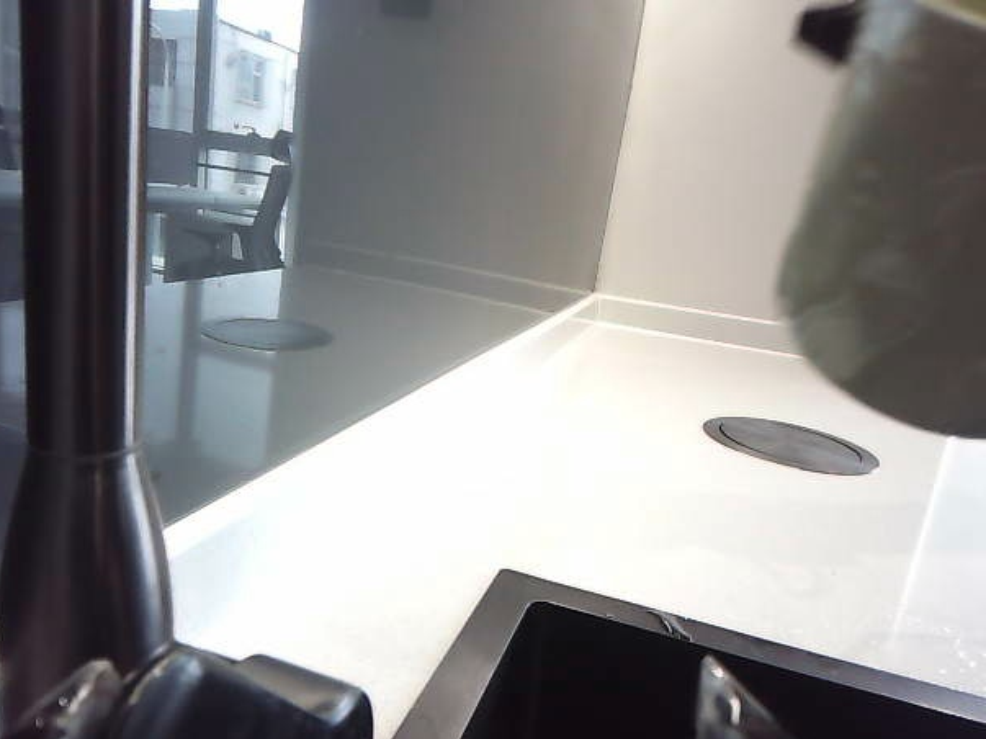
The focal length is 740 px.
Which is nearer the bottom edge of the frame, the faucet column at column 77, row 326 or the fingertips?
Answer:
The fingertips
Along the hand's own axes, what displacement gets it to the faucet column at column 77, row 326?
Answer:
Left 3.0 inches, then up 0.6 inches, then forward 3.2 inches
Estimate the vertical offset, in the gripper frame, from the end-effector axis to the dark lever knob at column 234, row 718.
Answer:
Down 0.9 inches
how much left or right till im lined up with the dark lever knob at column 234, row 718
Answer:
Left 1.2 inches
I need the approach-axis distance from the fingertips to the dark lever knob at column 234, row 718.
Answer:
About 0.6 inches
